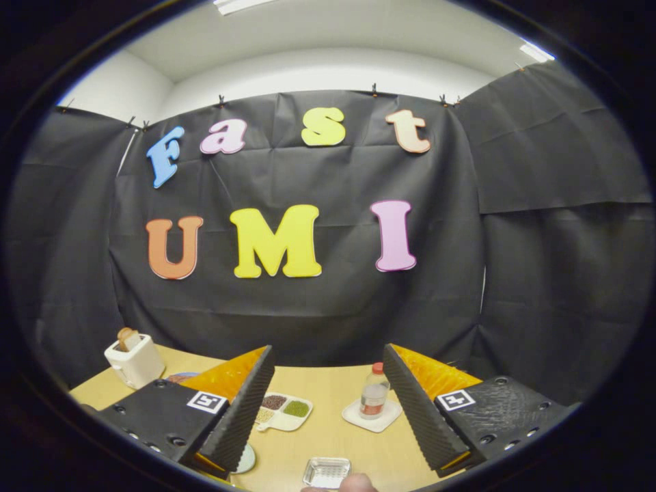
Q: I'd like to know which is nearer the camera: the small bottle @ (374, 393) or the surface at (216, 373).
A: the surface at (216, 373)
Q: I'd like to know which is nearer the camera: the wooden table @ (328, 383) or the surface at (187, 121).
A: the wooden table @ (328, 383)
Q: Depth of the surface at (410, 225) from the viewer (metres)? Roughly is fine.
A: about 0.82 m
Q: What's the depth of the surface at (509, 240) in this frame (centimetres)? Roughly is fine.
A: about 67 cm
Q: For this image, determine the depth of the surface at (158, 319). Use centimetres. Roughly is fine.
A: about 74 cm
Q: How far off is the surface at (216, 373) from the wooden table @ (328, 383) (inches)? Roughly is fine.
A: about 25 in
